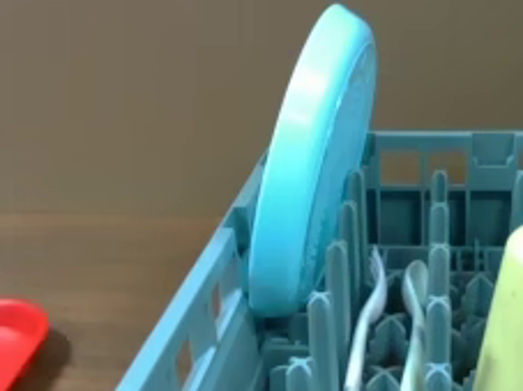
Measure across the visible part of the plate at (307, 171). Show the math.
Physical size ≈ 16.4 cm
Edge pixels: (262, 316), (358, 16)
Size in pixels = √((358 − 262)² + (316 − 16)²) = 315 px
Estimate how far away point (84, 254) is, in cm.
59.6
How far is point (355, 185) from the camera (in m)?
0.464
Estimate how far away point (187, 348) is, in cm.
35.1
